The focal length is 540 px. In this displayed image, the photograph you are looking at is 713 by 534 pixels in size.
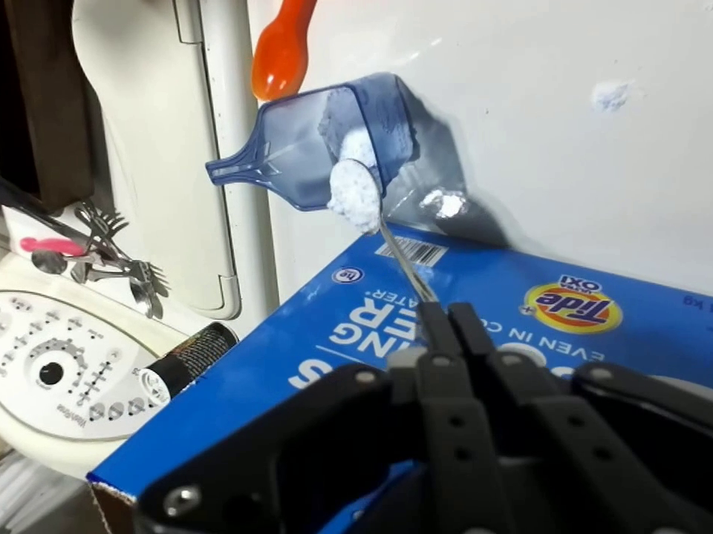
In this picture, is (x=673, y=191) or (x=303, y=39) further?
(x=303, y=39)

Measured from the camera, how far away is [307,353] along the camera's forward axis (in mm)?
267

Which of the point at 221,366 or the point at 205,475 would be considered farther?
the point at 221,366

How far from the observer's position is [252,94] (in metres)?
0.403

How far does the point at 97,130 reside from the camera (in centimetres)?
50.8

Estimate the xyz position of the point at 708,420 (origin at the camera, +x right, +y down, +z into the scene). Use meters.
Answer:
(0.067, 0.029, 0.104)

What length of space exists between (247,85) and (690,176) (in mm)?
290

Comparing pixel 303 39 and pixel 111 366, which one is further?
pixel 111 366

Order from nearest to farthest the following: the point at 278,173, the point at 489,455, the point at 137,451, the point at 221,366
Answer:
1. the point at 489,455
2. the point at 137,451
3. the point at 221,366
4. the point at 278,173

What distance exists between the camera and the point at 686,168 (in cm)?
27.7

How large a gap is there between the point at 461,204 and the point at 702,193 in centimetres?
13.1

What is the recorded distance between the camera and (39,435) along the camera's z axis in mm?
569

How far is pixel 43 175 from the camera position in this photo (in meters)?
0.485

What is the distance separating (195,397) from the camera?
24.5 centimetres

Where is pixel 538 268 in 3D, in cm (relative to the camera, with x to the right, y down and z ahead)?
(10.9, 0.1, 32.8)

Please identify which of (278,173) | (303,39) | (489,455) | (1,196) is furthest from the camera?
(1,196)

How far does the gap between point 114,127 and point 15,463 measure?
713 millimetres

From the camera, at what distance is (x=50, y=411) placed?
57.8 cm

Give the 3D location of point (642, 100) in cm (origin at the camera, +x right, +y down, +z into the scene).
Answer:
(14.2, -8.3, 27.4)

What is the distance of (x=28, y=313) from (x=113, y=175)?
0.249 meters

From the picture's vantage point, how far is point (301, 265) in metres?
0.458

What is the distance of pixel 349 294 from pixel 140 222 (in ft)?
1.007

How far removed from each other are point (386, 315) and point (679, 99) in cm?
17.7
